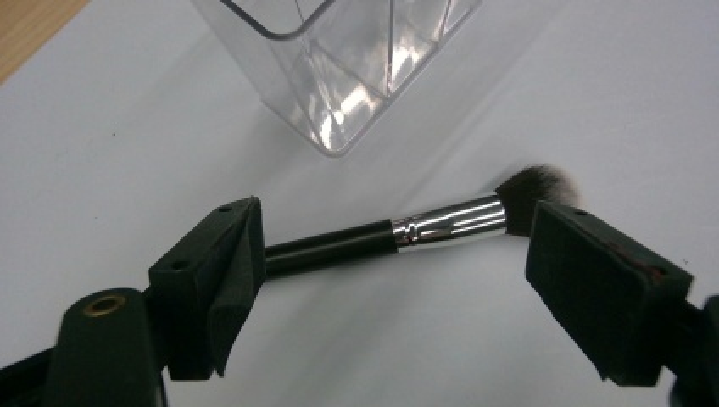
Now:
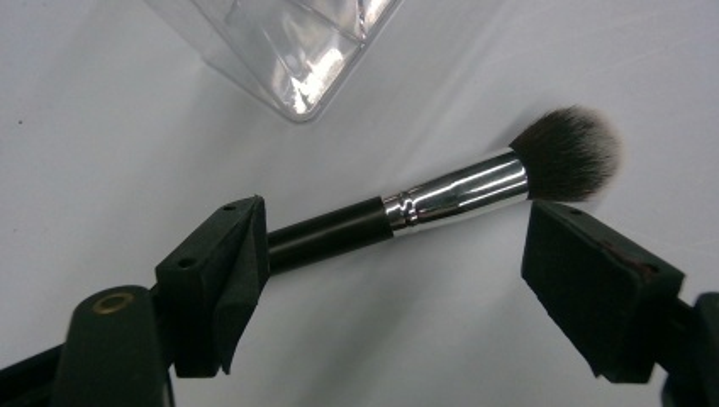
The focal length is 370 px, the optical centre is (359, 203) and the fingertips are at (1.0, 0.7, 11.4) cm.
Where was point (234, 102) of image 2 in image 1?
[281, 136]
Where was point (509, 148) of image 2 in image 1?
[494, 192]
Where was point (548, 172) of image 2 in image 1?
[522, 212]
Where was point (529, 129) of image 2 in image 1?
[511, 179]
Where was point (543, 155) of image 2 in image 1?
[519, 199]
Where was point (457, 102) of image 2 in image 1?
[457, 153]
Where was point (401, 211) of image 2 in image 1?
[405, 232]
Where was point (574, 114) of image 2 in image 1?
[544, 171]
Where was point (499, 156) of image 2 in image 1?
[486, 198]
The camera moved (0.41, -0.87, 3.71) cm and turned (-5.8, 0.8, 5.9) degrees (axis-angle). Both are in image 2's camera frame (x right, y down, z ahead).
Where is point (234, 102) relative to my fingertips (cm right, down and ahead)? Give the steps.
In image 1: (281, 136)
Lens distortion: small
Corrected for the turn = (281, 136) rotated by (5.8, -0.8, -5.9) degrees = (265, 105)
Parallax in x = 265 - 234 = 31 px
Pixels from centre = 265 - 359 = -94 px
Depth = (focal length · move right - pixels from centre · move ahead) / parallax = (370 · 0.41 - (-94) · 3.71) / 31 = (151.7 - (-348.74)) / 31 = 500.44 / 31 = 16.1 cm
Right of the camera = (x - centre x) · depth / focal length = (234 - 359) · 16.1 / 370 = -5.4 cm
Down from the camera = (y - centre y) · depth / focal length = (102 - 203) · 16.1 / 370 = -4.4 cm
From the fingertips = (right, down, depth) - fingertips = (-5.4, -4.4, 16.1) - (1.0, 0.7, 11.4) = (-6.4, -5.1, 4.7) cm
Between the fingers? no
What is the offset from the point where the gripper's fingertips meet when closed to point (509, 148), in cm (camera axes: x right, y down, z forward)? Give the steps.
In image 1: (494, 192)
Lens distortion: small
Corrected for the turn = (494, 192) rotated by (5.8, -0.8, -5.9) degrees = (486, 141)
Parallax in x = 486 - 509 = -23 px
Pixels from centre = 486 - 359 = 127 px
Depth = (focal length · move right - pixels from centre · move ahead) / parallax = (370 · 0.41 - 127 · 3.71) / (-23) = (151.7 - 471.17) / (-23) = -319.47 / (-23) = 13.9 cm
Right of the camera = (x - centre x) · depth / focal length = (509 - 359) · 13.9 / 370 = 5.6 cm
Down from the camera = (y - centre y) · depth / focal length = (148 - 203) · 13.9 / 370 = -2.1 cm
From the fingertips = (right, down, depth) - fingertips = (5.6, -2.1, 13.9) - (1.0, 0.7, 11.4) = (4.6, -2.8, 2.5) cm
Between the fingers? no
